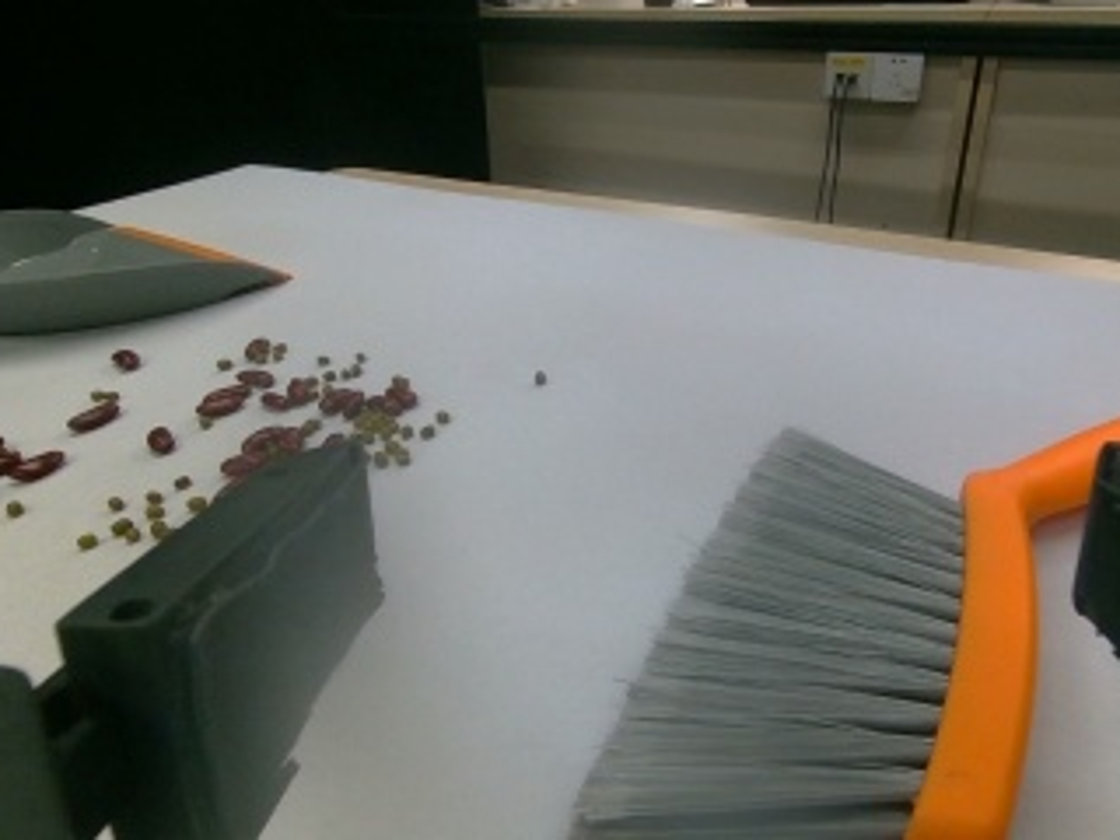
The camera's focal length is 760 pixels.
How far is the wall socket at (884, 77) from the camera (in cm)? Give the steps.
True size ~ 16.7 cm
Edges: (824, 77), (918, 77)
Size in pixels = 918 - 824 = 94 px
Depth = focal length * true size / size in pixels = 760 * 16.7 / 94 = 135.0 cm
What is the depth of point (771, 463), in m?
0.25
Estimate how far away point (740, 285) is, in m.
0.39
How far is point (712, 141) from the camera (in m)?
1.57
